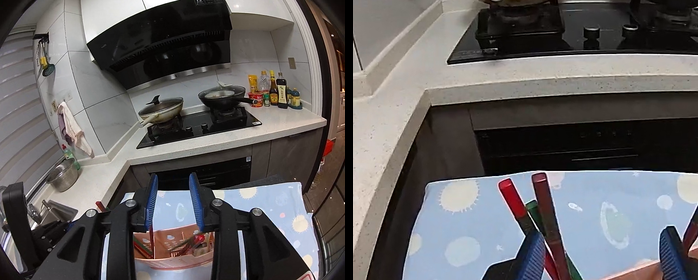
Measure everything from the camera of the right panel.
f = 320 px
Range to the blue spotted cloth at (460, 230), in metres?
Close to 0.415 metres.
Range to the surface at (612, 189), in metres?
Close to 0.430 metres.
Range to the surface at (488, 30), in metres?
Close to 0.797 metres.
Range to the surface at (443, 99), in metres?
Close to 0.638 metres.
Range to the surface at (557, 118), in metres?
Close to 0.674 metres.
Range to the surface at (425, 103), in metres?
Close to 0.624 metres.
